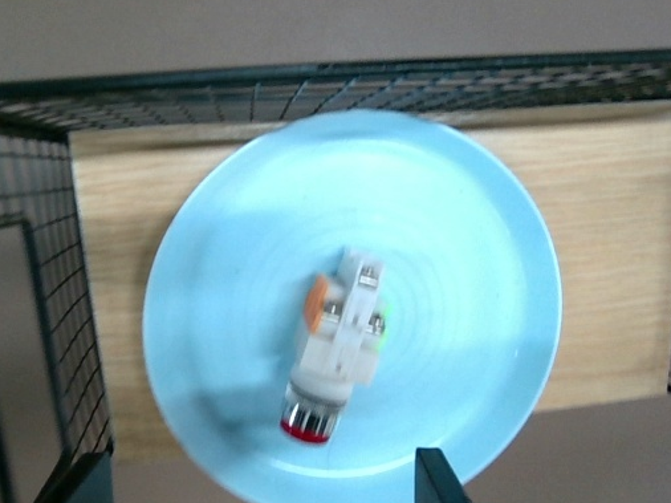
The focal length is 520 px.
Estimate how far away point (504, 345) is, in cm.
25.1
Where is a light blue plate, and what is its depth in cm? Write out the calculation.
Position in the image: (390, 185)
Edges: (161, 412), (542, 217)
Apparent size = √((542 − 161)² + (412 − 217)²) = 428 px
True size ≈ 18.6 cm
Depth = focal length × true size / apparent size = 520 × 18.6 / 428 = 22.6 cm
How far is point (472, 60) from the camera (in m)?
0.14
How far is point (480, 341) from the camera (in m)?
0.25
